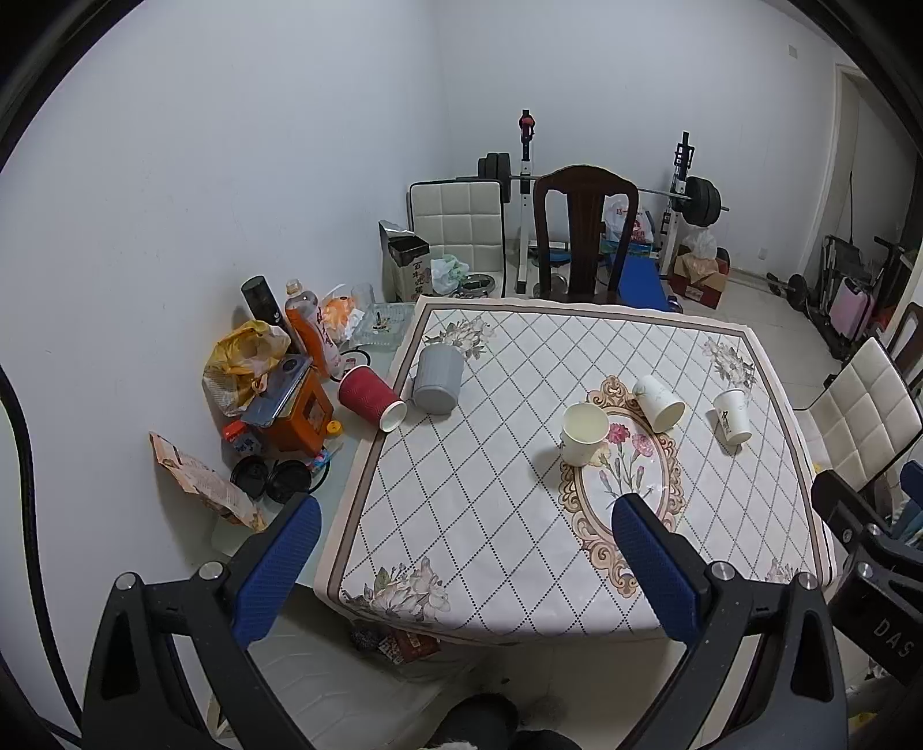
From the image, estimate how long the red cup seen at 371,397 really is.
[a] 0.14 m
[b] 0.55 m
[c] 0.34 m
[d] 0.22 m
a
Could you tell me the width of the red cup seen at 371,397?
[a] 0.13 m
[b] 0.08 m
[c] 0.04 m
b
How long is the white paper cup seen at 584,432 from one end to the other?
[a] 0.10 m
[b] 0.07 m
a
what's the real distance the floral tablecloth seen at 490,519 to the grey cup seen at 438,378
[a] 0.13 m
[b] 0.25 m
b
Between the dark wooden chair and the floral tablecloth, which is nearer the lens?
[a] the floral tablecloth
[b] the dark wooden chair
a
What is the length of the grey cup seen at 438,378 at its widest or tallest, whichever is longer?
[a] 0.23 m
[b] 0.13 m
b
